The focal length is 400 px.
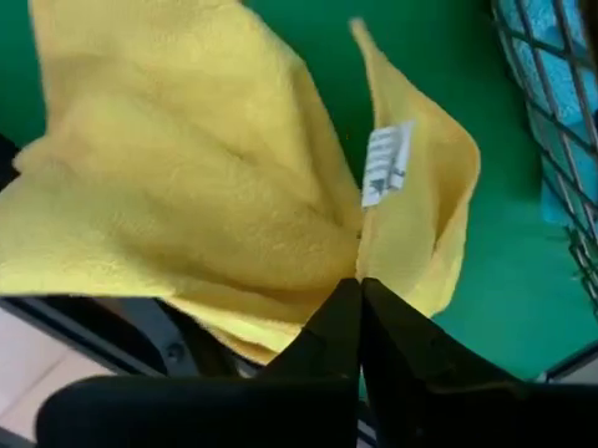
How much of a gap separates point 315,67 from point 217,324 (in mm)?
118

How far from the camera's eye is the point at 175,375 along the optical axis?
18.5 cm

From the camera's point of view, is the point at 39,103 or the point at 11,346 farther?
the point at 11,346

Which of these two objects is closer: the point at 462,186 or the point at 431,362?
the point at 431,362

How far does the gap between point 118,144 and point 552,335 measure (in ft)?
0.950

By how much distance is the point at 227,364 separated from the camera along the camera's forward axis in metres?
0.188

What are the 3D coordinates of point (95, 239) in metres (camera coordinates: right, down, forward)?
(-0.076, 0.006, 0.151)

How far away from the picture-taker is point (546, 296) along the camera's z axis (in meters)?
0.254

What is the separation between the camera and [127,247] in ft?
0.504

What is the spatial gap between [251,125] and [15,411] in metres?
0.274

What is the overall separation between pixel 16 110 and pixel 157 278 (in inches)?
4.31

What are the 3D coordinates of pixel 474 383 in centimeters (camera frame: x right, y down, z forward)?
(2.4, 2.2, 5.5)

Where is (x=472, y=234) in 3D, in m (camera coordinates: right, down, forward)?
(0.100, 0.006, 0.229)

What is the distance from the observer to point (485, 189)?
215 millimetres

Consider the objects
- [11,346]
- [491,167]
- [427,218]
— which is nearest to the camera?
[427,218]

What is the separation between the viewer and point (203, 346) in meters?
0.187

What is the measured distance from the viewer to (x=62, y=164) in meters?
0.161

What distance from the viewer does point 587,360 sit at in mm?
279

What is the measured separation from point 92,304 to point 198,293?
106 millimetres

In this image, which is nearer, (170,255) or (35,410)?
(170,255)

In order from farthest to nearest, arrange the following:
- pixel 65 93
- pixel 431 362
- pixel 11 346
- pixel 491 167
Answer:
pixel 11 346
pixel 491 167
pixel 65 93
pixel 431 362

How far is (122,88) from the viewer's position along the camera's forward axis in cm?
16.7

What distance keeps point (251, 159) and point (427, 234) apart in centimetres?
8.1
